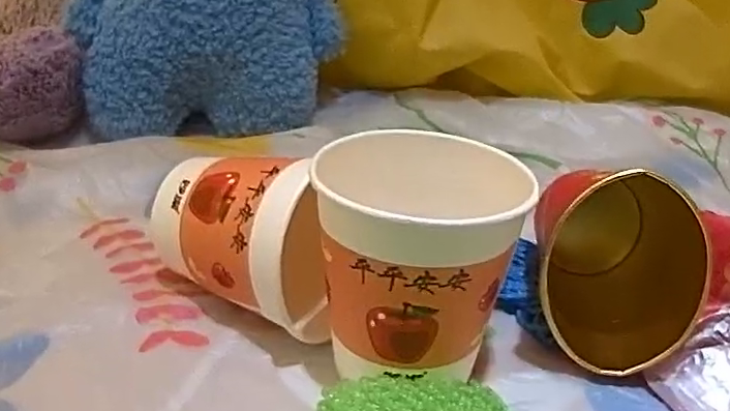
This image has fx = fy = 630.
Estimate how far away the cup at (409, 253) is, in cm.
19.0
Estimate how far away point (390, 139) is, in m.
0.22
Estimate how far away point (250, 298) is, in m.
0.22
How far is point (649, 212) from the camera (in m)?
0.22
